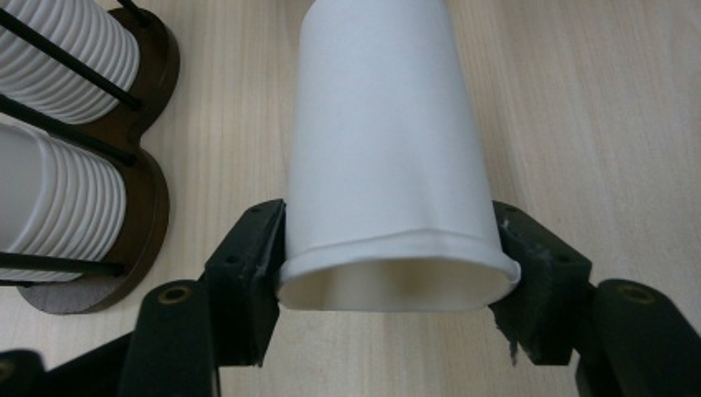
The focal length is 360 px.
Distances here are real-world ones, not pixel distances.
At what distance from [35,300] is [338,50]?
231 millimetres

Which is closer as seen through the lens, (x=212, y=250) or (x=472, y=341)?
(x=472, y=341)

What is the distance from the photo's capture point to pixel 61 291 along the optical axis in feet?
0.651

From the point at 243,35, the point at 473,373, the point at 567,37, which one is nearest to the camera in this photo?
the point at 473,373

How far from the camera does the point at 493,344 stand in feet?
0.497

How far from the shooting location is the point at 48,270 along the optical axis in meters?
0.157

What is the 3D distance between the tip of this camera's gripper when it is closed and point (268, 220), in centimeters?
4.1

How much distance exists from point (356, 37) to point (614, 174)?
14.2cm

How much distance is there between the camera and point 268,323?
78 millimetres

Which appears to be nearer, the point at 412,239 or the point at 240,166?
the point at 412,239

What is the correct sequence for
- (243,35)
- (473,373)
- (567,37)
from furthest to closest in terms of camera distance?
1. (243,35)
2. (567,37)
3. (473,373)

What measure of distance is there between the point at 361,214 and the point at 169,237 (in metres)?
0.176

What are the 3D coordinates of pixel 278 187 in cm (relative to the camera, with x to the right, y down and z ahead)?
(-4.0, -0.6, 19.7)

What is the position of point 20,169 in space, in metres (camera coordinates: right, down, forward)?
(-0.145, -0.013, 0.156)

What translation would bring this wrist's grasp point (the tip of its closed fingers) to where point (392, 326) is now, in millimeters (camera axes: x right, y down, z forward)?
(9, 50, 50)

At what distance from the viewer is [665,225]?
0.149 metres

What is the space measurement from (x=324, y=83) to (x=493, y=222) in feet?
0.157

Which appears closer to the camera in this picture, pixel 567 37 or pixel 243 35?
pixel 567 37

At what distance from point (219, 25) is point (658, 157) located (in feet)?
0.851

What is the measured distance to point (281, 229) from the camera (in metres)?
0.086

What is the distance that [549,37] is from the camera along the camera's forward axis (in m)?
0.183

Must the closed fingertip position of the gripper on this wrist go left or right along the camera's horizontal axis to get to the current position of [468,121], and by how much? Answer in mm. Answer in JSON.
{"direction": "right", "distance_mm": 17}

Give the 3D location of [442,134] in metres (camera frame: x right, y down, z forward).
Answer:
(0.019, -0.013, 0.073)

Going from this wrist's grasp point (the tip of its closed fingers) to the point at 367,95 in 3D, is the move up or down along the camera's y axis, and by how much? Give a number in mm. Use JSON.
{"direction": "up", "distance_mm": 29}

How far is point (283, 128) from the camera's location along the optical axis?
0.676ft

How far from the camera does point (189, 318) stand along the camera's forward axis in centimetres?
6.1

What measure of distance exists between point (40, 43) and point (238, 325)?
18.4 centimetres
